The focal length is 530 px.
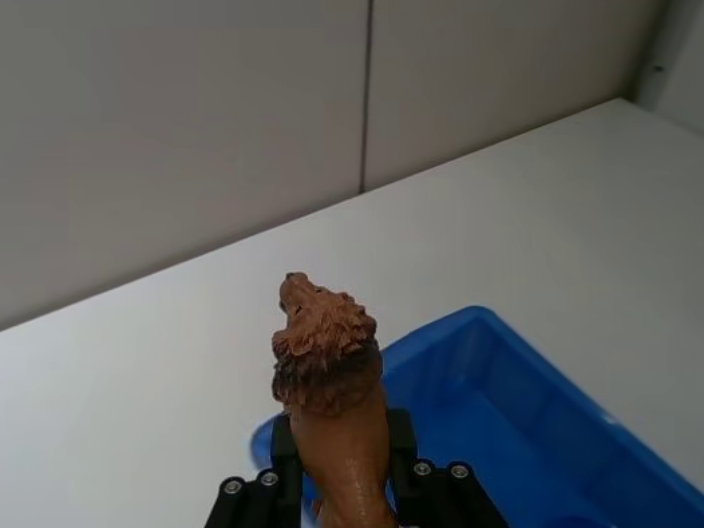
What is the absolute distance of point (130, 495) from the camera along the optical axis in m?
0.32

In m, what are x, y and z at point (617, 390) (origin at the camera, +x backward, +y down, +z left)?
(-0.388, 0.091, -0.191)

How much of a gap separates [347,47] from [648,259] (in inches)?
13.22

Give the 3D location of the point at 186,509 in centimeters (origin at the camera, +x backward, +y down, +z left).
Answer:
(-32.0, 15.2, 10.2)

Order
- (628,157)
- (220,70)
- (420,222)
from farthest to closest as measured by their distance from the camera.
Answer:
(628,157) → (420,222) → (220,70)

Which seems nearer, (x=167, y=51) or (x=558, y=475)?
(x=558, y=475)

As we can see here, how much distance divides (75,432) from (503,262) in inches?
14.62

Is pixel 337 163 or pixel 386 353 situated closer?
pixel 386 353

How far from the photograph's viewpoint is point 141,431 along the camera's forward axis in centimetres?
35.3

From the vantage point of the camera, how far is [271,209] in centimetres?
52.1

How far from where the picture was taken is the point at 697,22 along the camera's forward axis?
25.17 inches

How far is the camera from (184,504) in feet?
1.06

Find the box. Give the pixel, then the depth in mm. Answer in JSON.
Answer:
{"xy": [525, 411], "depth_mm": 348}

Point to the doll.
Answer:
(327, 404)

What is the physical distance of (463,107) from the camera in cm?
58.7

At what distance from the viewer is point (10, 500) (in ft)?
1.03

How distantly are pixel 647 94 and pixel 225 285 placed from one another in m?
0.63

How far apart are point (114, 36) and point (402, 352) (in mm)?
282

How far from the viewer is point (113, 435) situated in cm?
34.9
